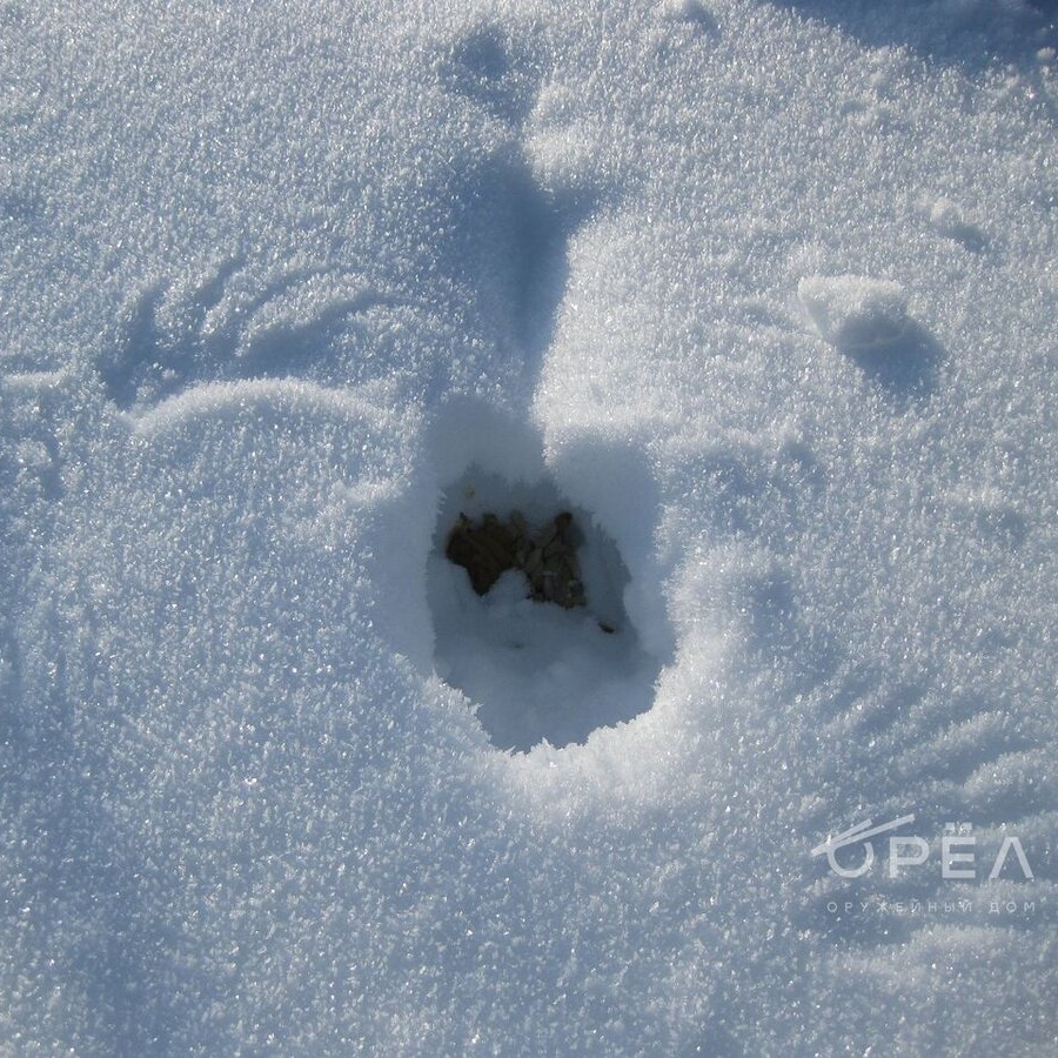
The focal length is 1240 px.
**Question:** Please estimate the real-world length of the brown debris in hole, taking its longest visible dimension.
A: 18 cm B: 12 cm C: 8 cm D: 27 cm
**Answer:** C: 8 cm

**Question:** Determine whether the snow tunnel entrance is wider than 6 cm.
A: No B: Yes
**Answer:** B: Yes

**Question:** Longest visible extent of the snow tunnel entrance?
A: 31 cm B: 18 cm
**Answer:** B: 18 cm

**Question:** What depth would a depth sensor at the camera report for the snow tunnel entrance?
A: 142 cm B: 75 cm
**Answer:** B: 75 cm

